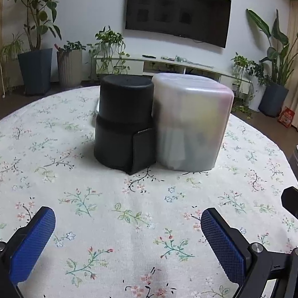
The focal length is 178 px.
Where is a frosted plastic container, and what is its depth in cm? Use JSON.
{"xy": [191, 121], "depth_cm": 20.3}
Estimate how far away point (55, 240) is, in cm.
15.4
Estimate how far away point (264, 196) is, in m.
0.21
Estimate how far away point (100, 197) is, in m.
0.20
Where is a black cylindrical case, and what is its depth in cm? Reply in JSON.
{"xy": [124, 121], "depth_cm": 21.0}
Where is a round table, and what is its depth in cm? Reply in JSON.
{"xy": [99, 233], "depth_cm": 16.7}
